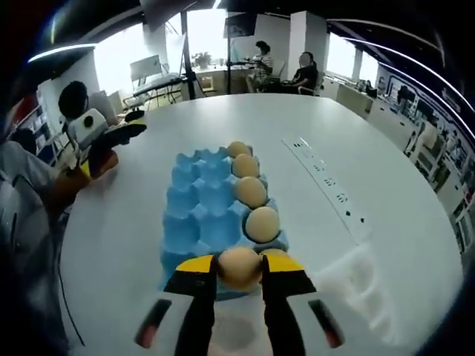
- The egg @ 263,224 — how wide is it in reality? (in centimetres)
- About 3.8 centimetres across.
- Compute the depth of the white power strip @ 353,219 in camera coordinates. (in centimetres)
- 21.0 centimetres or so.
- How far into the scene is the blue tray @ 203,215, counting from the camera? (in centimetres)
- Depth: 18.0 centimetres.
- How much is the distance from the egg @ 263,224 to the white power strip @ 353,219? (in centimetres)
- ~17.5 centimetres
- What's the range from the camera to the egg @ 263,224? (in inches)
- It's roughly 6.5 inches from the lens.
